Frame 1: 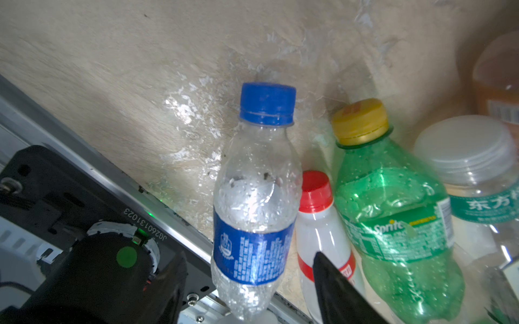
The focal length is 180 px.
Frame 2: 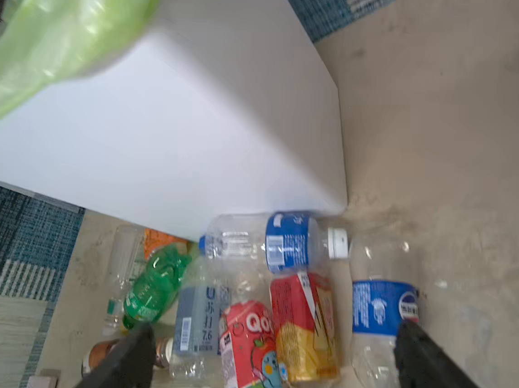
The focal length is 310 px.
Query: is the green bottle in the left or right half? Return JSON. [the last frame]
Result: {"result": "left"}
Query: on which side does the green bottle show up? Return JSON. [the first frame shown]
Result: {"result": "right"}
